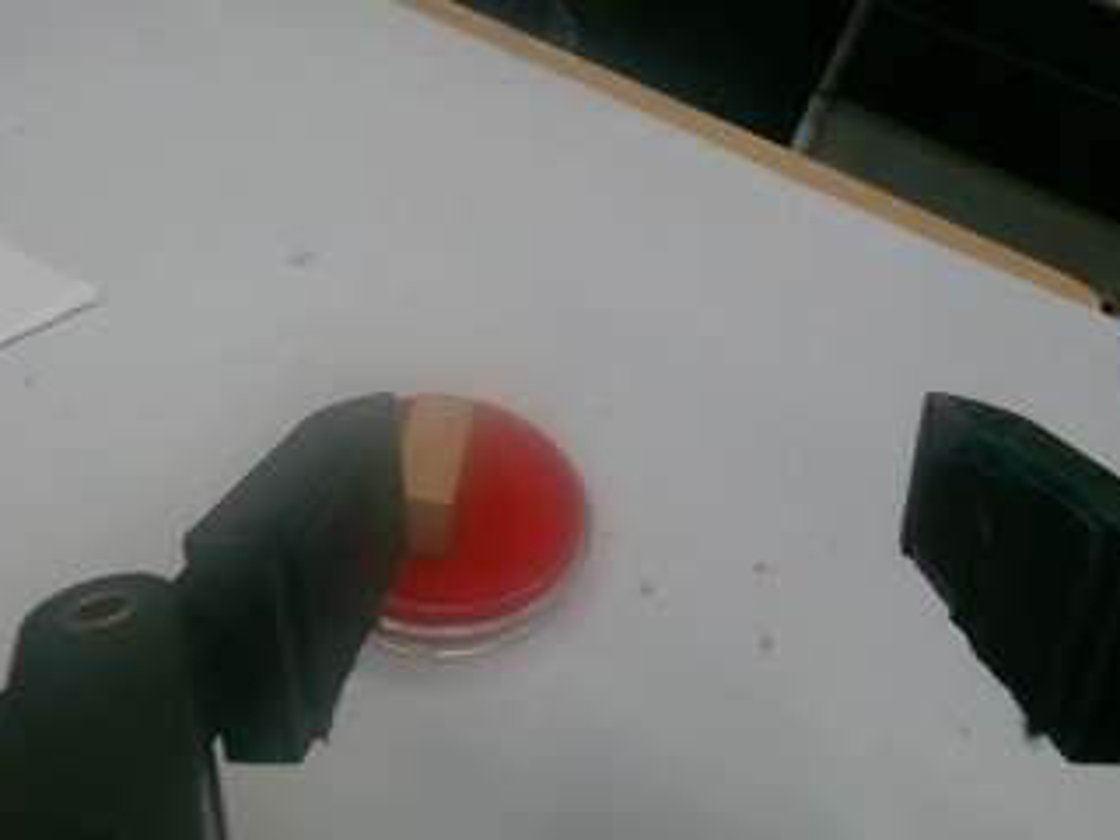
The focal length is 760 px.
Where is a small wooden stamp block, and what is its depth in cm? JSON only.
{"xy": [435, 474], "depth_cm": 17.6}
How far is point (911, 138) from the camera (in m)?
1.494
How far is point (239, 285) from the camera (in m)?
0.266
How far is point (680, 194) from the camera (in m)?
0.402
